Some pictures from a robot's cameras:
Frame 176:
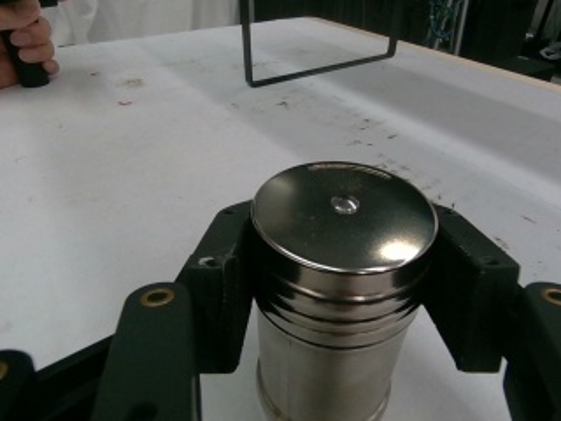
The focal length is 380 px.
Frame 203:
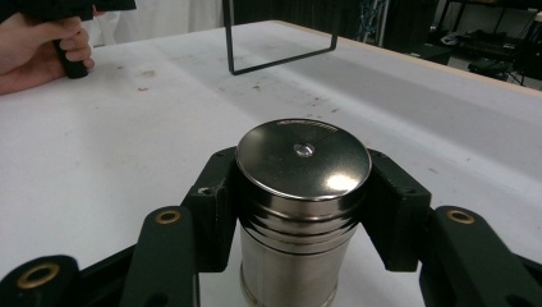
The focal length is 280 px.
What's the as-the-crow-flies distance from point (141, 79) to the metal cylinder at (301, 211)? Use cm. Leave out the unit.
35.3
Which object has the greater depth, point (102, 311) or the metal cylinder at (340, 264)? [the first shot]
point (102, 311)
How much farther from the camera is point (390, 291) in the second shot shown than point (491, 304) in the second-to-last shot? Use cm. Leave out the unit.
7.1
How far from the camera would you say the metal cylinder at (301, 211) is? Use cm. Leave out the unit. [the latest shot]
6.7
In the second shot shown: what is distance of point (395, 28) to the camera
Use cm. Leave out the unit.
215.5
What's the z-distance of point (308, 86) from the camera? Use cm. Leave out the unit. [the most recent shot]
34.0
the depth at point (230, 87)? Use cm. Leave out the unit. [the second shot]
33.6
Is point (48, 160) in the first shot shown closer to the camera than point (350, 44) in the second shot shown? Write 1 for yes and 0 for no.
1
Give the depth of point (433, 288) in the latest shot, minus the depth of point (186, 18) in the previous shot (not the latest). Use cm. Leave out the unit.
-159.4
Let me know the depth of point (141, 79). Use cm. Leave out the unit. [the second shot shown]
35.4
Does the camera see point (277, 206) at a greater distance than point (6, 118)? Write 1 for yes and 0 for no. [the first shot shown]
0
